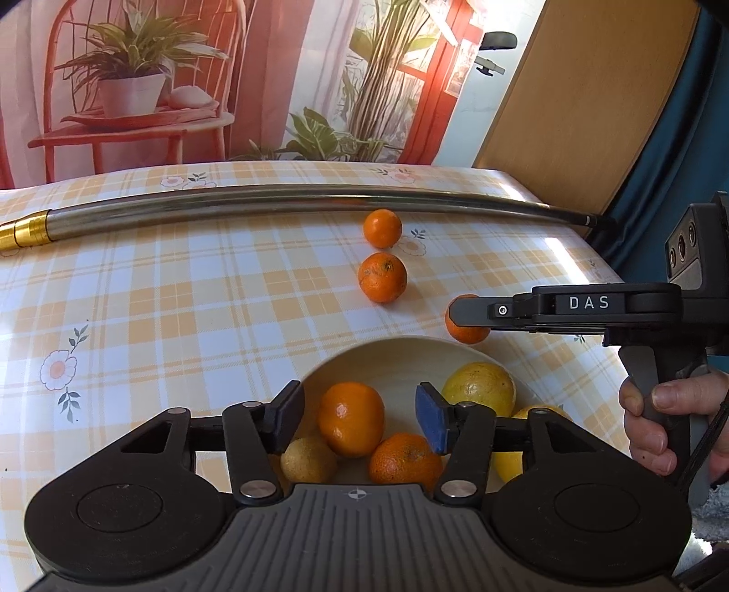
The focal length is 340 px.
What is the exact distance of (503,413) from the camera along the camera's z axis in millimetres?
177

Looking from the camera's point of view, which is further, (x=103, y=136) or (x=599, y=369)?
(x=103, y=136)

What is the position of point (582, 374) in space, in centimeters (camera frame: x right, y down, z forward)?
(21.8, 6.5, 27.4)

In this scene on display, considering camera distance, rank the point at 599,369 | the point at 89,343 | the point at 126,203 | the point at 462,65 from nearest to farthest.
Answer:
the point at 89,343 → the point at 126,203 → the point at 599,369 → the point at 462,65

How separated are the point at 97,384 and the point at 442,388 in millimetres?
223

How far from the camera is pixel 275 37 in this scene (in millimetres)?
476

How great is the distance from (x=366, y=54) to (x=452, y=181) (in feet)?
1.152

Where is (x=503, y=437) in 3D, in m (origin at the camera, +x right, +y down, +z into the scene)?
(0.043, 0.038, 0.089)

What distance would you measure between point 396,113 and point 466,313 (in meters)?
0.647

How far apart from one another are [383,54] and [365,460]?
2.359 feet

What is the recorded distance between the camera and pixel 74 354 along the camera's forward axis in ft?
0.542

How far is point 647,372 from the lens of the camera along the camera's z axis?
14.2 centimetres

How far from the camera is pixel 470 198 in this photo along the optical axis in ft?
1.312

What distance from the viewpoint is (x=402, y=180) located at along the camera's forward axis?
44.4cm

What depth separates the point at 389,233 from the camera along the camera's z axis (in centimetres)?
30.2

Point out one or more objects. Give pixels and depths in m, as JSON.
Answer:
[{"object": "orange", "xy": [351, 418], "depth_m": 0.159}, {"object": "printed backdrop", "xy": [182, 77], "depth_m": 0.469}, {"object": "small yellow fruit", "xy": [307, 460], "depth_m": 0.146}, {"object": "long metal rod", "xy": [291, 205], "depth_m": 0.309}, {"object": "table", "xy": [182, 318], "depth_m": 0.211}, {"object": "cream bowl", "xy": [387, 353], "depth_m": 0.208}]

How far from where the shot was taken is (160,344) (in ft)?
0.635

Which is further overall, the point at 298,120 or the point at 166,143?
the point at 298,120
